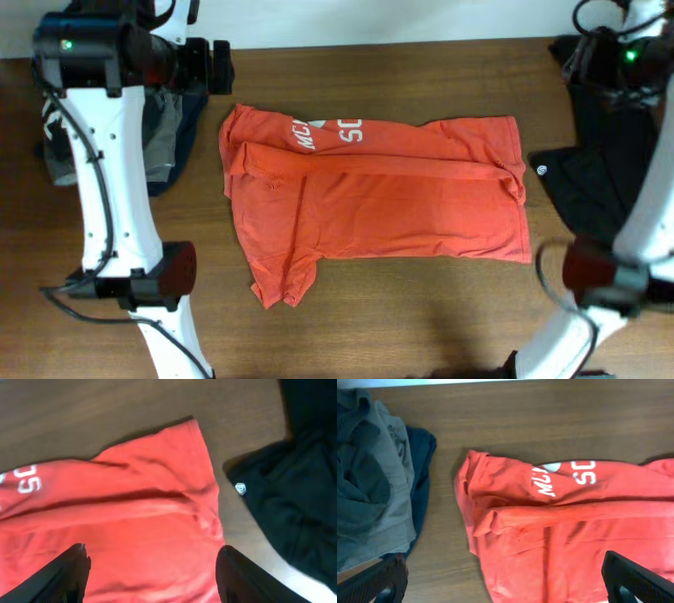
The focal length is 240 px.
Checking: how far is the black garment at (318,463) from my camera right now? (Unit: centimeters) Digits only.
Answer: 35.8
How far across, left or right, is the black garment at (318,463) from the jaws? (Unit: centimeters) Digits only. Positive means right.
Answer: 24.8
